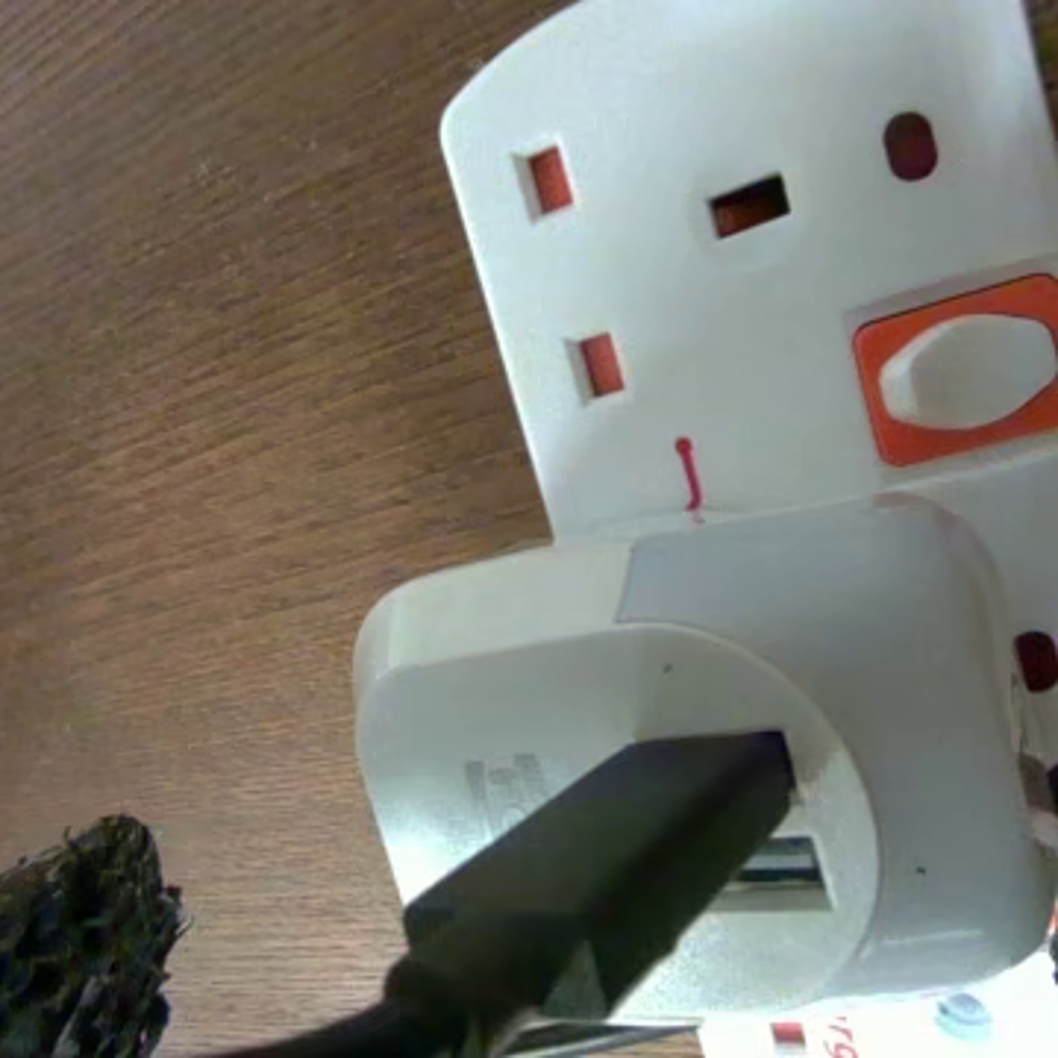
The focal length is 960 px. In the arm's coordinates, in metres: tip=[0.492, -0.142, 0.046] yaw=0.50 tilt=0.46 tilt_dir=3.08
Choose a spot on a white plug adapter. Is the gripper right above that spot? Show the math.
White plug adapter: pixel (689, 671)
Going straight down, the gripper lands at: (762, 699)
Offset right in the picture ~ 0.009 m (measured in the arm's xy plane; from this camera angle, the point appears left of the landing spot)
Offset up in the picture ~ 0.026 m
Picture right, in the arm's axes = (cos(yaw), sin(yaw)) = (cos(0.50), sin(0.50)) = (0.878, 0.479)
Picture up, in the arm's axes = (-sin(yaw), cos(yaw)) = (-0.479, 0.878)
Move = offset right * picture right + offset up * picture up = 0.009 * (0.878, 0.479) + 0.026 * (-0.479, 0.878) = (-0.005, 0.027) m
New position = tip + move = (0.492, -0.142) + (-0.005, 0.027) = (0.487, -0.115) m
Distance to move = sqrt((-0.005)**2 + 0.027**2) = 0.027 m
Lined up (within 0.02 m)? 0.027 >= 0.02, so no
